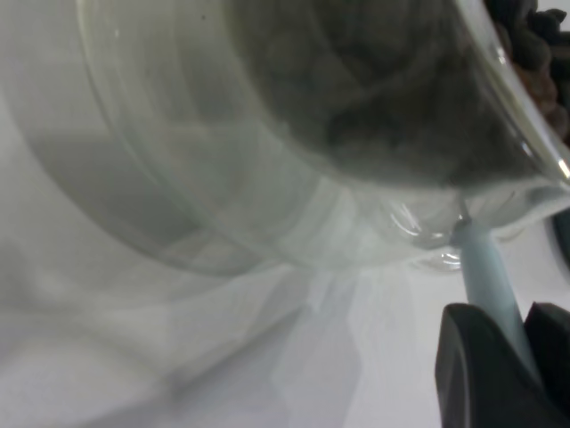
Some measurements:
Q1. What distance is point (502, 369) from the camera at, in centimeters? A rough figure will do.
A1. 10 cm.

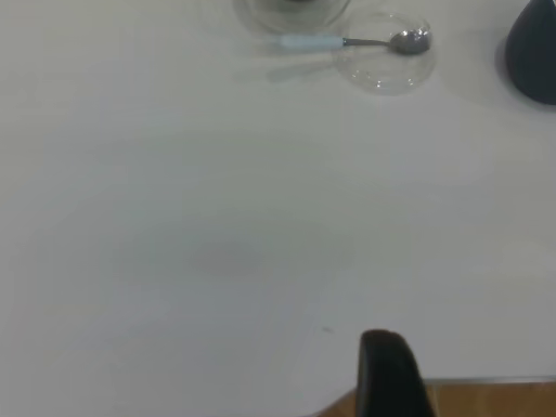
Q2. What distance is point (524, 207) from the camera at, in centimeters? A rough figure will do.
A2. 54 cm.

